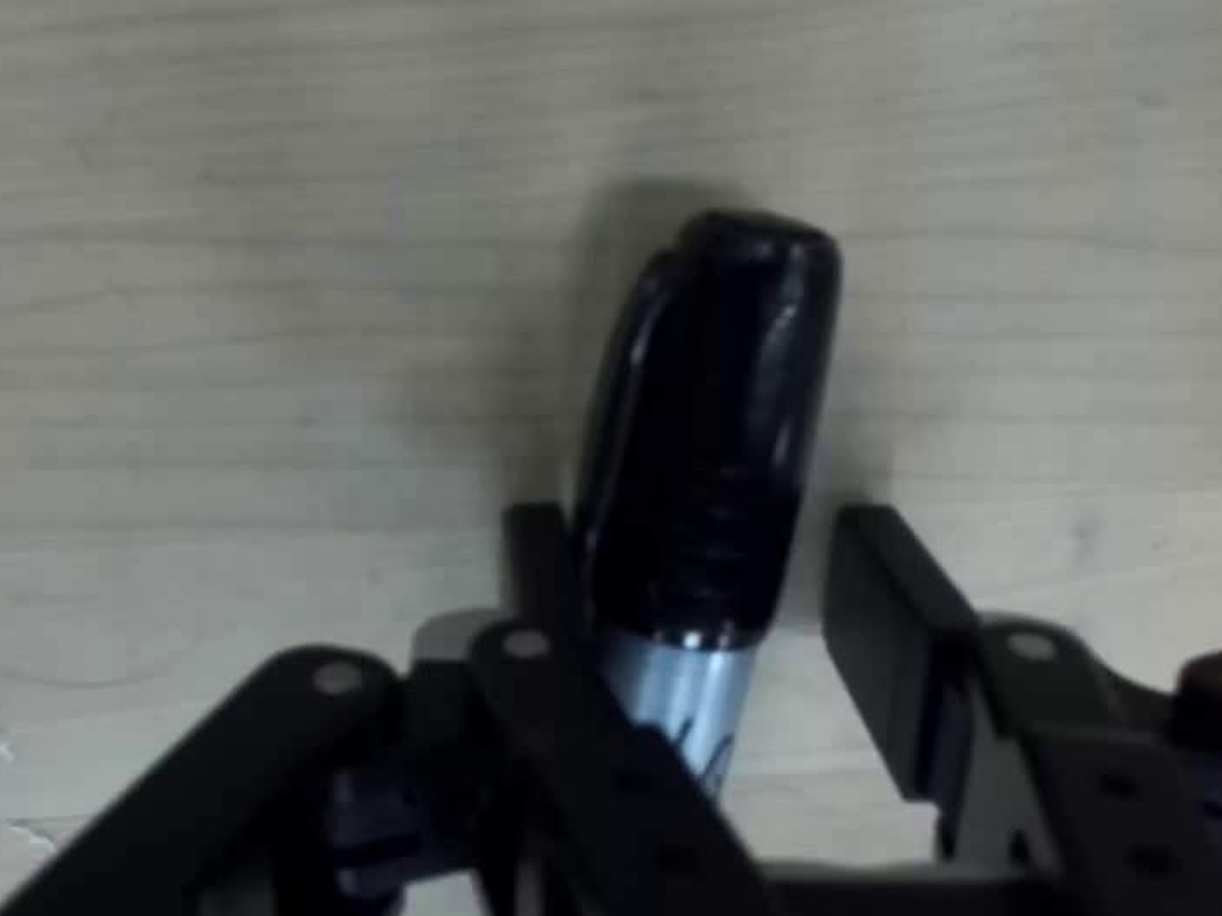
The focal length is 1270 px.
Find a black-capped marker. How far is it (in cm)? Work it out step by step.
Location: (723, 420)
Endpoints: (580, 471), (799, 513)
Size in pixels = sqrt((799 - 580)**2 + (513 - 471)**2) = 223 px
Actual size ~ 2.6 cm
Distance from the camera = focal length * actual size / size in pixels = 1270 * 2.6 / 223 = 14.8 cm
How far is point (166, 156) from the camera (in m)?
0.150
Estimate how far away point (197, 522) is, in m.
0.166
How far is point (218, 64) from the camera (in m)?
0.146
